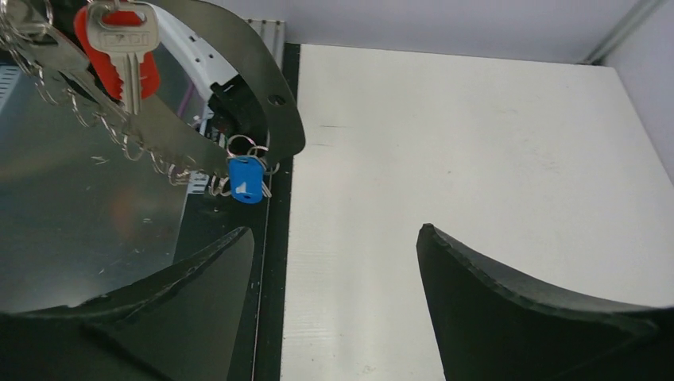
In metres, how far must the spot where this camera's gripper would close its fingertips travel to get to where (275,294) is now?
0.371

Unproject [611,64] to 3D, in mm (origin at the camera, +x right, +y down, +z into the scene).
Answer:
(619, -291, 767)

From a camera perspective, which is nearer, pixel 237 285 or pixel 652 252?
pixel 237 285

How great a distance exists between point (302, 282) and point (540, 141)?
1.689 ft

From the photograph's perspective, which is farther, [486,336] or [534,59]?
[534,59]

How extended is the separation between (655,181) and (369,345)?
0.616 metres

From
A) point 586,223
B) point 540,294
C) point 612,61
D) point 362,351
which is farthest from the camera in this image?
point 612,61

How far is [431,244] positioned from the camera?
0.426ft

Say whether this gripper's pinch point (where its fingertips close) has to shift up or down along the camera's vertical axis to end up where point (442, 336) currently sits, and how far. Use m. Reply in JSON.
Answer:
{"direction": "down", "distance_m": 0.032}

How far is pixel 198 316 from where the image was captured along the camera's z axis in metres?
0.091

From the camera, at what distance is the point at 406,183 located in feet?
1.910

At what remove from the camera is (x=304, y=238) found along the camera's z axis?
52.6 centimetres

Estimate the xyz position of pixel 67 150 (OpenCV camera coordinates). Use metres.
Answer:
(-0.443, -0.070, 0.556)

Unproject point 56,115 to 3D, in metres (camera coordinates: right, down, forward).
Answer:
(-0.483, -0.134, 0.583)

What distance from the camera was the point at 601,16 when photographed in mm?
714

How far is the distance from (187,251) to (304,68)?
409mm

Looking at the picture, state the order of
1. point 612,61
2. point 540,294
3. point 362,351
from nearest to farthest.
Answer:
point 540,294 → point 362,351 → point 612,61

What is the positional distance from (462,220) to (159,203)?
48.2cm

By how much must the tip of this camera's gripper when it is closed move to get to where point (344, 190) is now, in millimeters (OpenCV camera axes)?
(13, -22, 418)

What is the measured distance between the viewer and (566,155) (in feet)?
2.099

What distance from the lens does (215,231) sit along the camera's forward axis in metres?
0.517

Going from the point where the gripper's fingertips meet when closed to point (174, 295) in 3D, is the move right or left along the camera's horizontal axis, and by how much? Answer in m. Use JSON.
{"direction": "left", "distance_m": 0.037}

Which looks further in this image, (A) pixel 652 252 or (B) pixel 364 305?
(A) pixel 652 252

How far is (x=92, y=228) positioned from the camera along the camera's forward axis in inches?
19.83

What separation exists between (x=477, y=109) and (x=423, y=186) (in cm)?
21.7

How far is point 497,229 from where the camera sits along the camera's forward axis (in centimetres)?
55.9

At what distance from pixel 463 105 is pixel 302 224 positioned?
0.398 metres
